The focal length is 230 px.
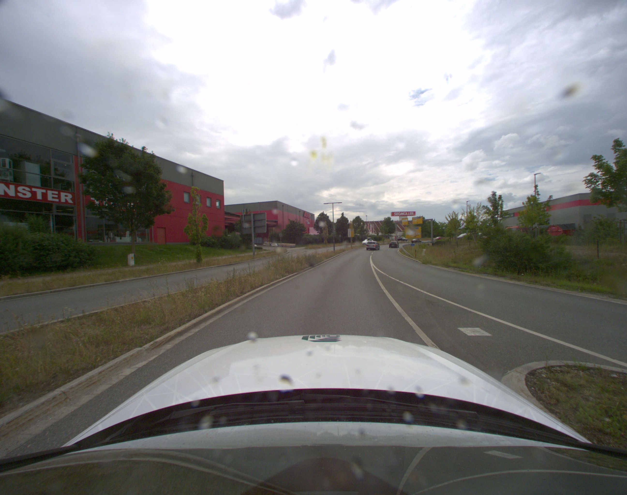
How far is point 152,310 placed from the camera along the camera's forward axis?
5867 mm

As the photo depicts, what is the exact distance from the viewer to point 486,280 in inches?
436

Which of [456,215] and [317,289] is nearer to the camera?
[317,289]

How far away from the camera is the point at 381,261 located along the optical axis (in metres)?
22.4

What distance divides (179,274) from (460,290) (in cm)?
1420

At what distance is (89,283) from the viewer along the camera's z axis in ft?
32.3

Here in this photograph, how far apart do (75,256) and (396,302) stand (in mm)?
19110

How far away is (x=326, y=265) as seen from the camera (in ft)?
57.5

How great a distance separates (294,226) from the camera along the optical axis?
54.9 metres

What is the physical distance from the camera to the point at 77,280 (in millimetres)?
11150

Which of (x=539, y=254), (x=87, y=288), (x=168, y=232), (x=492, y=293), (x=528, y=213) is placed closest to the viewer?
(x=492, y=293)

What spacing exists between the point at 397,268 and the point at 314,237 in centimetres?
4806

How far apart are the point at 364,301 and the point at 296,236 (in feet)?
161

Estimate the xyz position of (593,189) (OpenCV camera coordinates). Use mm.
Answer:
(17299, -3495, 14695)

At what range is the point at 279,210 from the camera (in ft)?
207

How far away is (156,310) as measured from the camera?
555cm

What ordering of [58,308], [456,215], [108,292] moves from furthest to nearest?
[456,215]
[108,292]
[58,308]

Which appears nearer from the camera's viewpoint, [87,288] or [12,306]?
[12,306]

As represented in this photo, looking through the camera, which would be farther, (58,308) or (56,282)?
(56,282)

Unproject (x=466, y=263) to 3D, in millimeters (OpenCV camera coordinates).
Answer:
(12777, 1434, 20156)

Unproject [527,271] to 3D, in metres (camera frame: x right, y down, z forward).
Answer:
(12.68, 1.52, 14.17)

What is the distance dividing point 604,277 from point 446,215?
24799mm

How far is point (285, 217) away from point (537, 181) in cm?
5288
